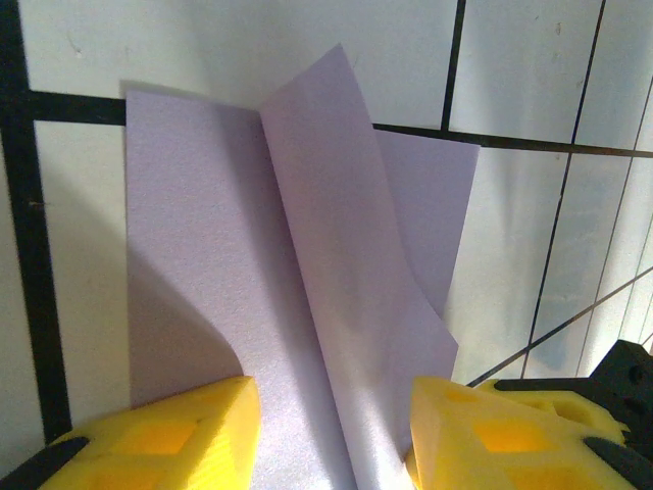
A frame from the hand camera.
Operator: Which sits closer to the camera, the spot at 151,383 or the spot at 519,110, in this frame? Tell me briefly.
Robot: The spot at 151,383, it seems.
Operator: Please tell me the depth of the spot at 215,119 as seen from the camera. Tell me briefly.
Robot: 2.8 inches.
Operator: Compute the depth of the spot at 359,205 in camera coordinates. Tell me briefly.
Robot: About 3.8 inches from the camera.
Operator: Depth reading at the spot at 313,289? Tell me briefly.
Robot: It's 3.8 inches away.
